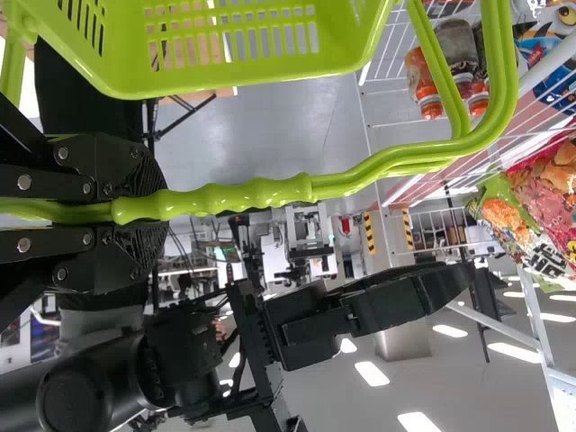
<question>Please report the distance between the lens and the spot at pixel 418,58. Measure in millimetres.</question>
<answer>640 mm.</answer>
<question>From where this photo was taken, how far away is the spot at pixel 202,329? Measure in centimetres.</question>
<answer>30.3 cm.</answer>
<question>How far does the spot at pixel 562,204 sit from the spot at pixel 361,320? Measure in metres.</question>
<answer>0.380 m.</answer>
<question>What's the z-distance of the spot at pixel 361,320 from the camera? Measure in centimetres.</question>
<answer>23.1 cm.</answer>
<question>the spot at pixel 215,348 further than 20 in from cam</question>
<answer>No.</answer>
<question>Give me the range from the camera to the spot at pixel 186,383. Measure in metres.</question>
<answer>0.288 m.</answer>
